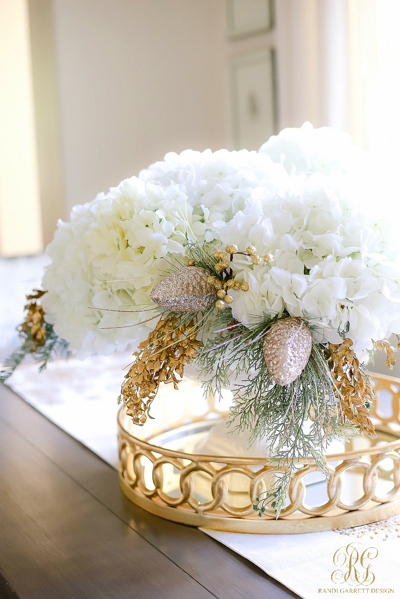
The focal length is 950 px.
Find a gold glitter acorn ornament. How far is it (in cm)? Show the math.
Location: (287, 349)
Opposite edges: (280, 385), (293, 317)
Span in pixels = sqrt((293 - 280)^2 + (385 - 317)^2) = 69 px
Physical span ≈ 6.0 cm
Depth = focal length * physical span / span in pixels = 950 * 6.0 / 69 = 82.6 cm
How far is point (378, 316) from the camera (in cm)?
85.0
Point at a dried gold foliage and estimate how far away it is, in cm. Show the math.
Location: (158, 365)
Opposite edges: (127, 414), (192, 319)
Span in pixels = sqrt((192 - 127)^2 + (414 - 319)^2) = 115 px
Physical span ≈ 10.9 cm
Depth = focal length * physical span / span in pixels = 950 * 10.9 / 115 = 90.0 cm
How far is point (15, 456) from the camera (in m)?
1.158
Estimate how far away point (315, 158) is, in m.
1.026
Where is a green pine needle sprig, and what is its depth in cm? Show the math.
Location: (273, 403)
Opposite edges: (218, 315), (325, 476)
Span in pixels = sqrt((325 - 218)^2 + (476 - 315)^2) = 193 px
Physical span ≈ 18.1 cm
Depth = focal length * physical span / span in pixels = 950 * 18.1 / 193 = 89.1 cm
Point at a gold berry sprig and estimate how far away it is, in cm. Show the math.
Location: (228, 273)
Opposite edges: (215, 306), (248, 245)
Span in pixels = sqrt((248 - 215)^2 + (306 - 245)^2) = 69 px
Physical span ≈ 6.4 cm
Depth = focal length * physical span / span in pixels = 950 * 6.4 / 69 = 88.1 cm
